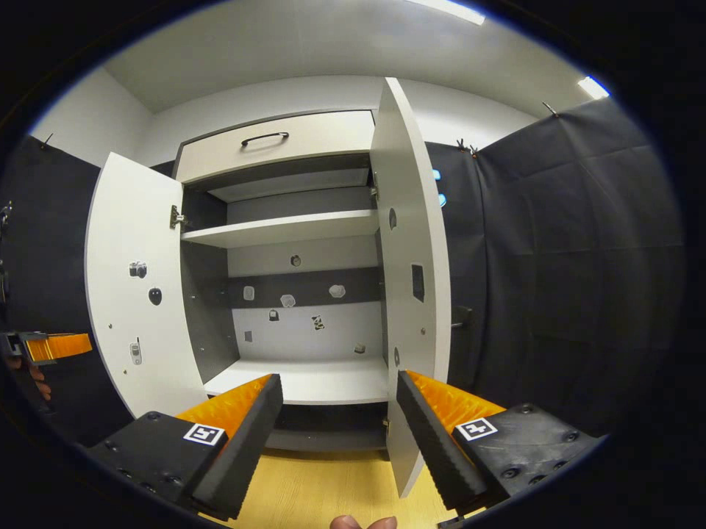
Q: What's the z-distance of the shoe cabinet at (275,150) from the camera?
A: Close to 46cm.
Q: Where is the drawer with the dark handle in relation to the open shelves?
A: Above the open shelves
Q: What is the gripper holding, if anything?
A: The gripper isn't holding anything.
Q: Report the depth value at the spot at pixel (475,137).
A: Around 117cm.
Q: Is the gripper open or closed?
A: The gripper is open.
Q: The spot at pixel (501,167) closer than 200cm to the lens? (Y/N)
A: Y.
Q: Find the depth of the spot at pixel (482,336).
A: It's about 107cm away.
